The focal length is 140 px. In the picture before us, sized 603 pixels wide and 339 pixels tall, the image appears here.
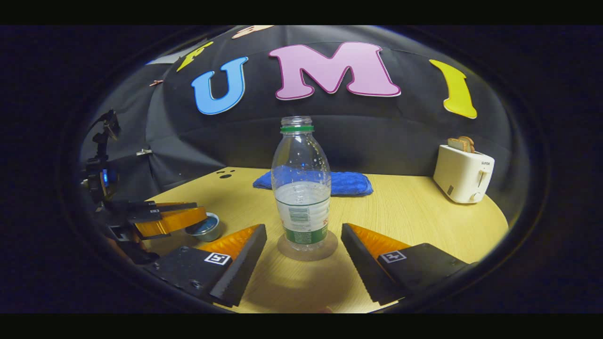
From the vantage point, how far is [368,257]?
3.04 inches

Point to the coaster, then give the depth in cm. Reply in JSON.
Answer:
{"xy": [308, 255], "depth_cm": 17.5}

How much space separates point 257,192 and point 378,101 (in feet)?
1.614

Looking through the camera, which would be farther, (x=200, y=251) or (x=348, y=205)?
(x=348, y=205)

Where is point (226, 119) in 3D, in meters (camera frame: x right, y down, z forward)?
(-0.339, -0.313, 0.510)

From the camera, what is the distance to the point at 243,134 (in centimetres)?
55.2

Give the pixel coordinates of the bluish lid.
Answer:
(204, 225)

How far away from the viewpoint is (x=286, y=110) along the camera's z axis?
438mm

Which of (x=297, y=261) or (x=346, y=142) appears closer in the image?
(x=297, y=261)

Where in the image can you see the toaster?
(463, 175)

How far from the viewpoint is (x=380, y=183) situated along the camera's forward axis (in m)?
0.402

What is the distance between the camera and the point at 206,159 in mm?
644

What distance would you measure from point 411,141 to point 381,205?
305mm

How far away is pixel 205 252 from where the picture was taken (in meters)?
0.069

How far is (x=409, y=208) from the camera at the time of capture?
0.255 meters

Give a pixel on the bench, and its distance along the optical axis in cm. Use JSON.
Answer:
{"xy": [414, 221], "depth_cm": 20.9}

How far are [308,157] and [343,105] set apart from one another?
367 mm

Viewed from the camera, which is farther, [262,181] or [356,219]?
[262,181]

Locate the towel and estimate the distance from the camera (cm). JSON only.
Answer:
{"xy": [348, 182], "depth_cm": 38.0}

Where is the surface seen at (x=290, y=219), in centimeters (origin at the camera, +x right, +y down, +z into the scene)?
(-1.3, 4.8, 15.2)

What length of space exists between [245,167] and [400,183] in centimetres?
68.6

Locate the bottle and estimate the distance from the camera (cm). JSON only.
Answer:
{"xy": [301, 189], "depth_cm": 13.5}

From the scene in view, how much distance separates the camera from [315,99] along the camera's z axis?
0.384m
